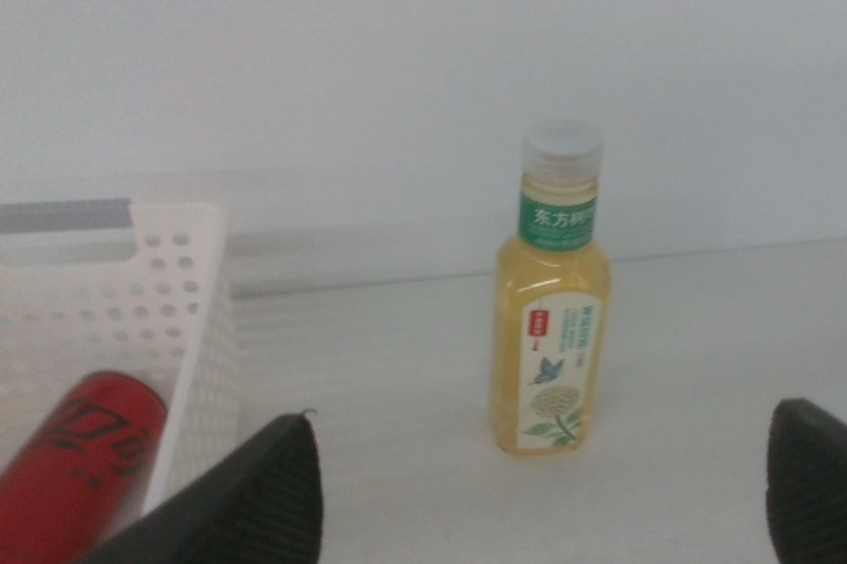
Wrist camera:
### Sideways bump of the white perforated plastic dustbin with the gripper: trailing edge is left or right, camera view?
Right

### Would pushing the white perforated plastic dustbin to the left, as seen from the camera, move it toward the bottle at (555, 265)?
No

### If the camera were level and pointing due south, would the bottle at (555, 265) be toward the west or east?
West

